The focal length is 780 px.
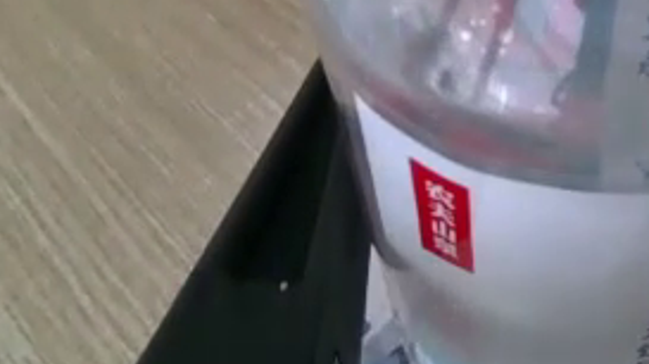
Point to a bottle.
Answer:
(571, 229)

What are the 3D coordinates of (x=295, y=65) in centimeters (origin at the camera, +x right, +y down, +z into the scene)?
(-1.0, -4.4, 29.4)

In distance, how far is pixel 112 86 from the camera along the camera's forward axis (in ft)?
0.99

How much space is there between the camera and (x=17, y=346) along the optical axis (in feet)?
0.89

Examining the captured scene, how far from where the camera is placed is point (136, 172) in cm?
28.7

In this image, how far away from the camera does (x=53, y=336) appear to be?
0.27 m

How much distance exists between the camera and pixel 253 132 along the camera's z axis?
0.939 ft

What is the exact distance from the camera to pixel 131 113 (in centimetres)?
29.6

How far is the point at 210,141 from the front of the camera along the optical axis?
287mm

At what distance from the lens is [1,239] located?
0.936 ft

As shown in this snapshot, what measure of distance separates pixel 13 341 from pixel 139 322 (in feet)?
0.12

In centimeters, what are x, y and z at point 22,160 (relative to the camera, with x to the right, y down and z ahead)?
(-10.1, -0.9, 29.5)
